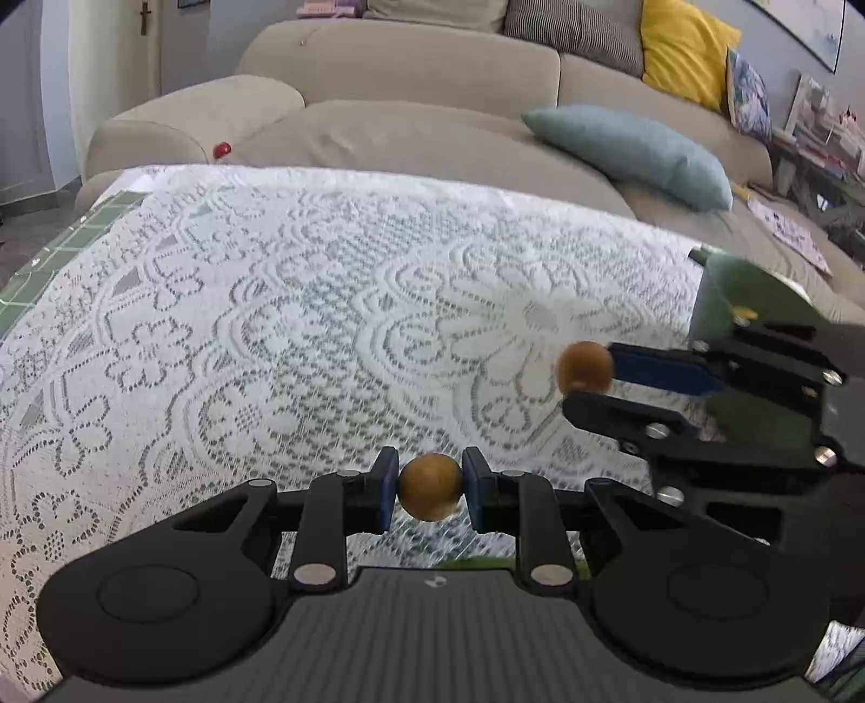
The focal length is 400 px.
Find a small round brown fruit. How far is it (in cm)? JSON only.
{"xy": [431, 485], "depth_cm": 12.8}
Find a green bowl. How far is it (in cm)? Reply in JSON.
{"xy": [757, 292], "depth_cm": 28.1}
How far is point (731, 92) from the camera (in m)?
0.901
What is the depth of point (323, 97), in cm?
96.7
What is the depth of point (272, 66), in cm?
89.6
